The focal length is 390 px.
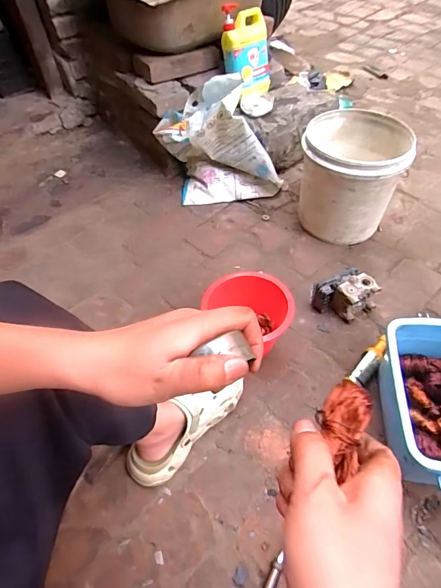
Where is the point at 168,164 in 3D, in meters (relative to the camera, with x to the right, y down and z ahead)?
(-0.163, -0.409, 1.229)

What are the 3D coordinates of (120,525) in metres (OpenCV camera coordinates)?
(-0.169, 0.391, 0.657)

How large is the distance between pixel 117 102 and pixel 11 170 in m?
0.433

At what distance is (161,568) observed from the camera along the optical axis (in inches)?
24.52

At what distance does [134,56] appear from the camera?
3.503ft

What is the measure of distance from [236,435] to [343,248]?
542 millimetres

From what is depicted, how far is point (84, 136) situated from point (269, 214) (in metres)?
0.768

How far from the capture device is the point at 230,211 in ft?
3.696

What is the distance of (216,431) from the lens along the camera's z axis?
2.455ft

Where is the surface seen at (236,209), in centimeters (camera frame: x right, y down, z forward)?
(4.7, -24.6, 113.2)

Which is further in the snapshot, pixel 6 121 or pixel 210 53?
pixel 6 121

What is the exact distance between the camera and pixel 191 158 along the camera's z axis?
1180 mm

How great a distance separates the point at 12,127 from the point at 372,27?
1550 mm

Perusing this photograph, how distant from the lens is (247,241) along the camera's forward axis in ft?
3.482

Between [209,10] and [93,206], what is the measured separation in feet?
1.999

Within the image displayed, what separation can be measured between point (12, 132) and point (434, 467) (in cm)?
150.0

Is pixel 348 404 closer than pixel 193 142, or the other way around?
pixel 348 404

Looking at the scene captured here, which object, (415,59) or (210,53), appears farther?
(415,59)

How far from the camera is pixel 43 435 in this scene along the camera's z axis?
0.357m

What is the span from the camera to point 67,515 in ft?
2.255

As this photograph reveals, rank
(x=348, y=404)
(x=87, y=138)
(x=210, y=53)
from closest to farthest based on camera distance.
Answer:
(x=348, y=404)
(x=210, y=53)
(x=87, y=138)

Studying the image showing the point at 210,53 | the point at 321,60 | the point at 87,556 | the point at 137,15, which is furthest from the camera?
the point at 321,60

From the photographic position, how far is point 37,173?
1312 mm
